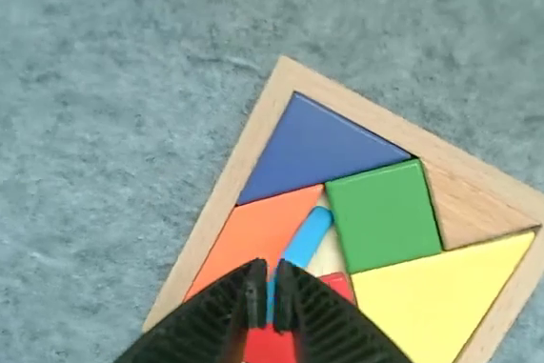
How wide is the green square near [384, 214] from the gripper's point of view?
About 3.6 centimetres.
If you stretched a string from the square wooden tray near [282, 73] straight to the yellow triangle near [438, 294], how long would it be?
I get 10.1 centimetres.
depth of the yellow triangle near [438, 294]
That's 16.0 centimetres.
